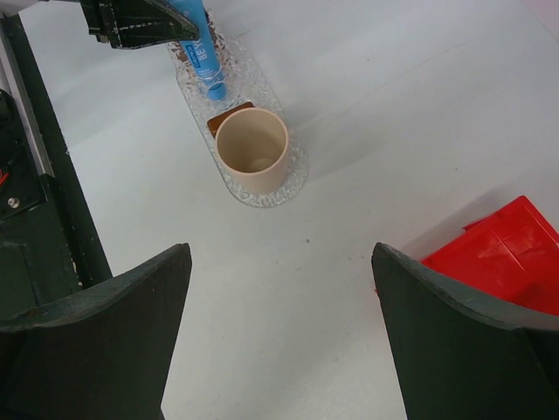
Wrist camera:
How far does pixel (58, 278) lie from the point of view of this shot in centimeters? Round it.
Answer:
about 44 cm
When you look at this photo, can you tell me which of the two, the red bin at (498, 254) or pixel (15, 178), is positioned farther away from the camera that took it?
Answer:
pixel (15, 178)
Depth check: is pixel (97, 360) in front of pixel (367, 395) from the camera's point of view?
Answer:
yes
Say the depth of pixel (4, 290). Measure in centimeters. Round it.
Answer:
about 45 cm
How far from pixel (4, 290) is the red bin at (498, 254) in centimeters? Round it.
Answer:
about 63 cm
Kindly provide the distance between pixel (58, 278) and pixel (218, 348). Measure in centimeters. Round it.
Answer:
about 23 cm
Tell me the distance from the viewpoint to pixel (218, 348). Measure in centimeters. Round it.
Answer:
about 41 cm
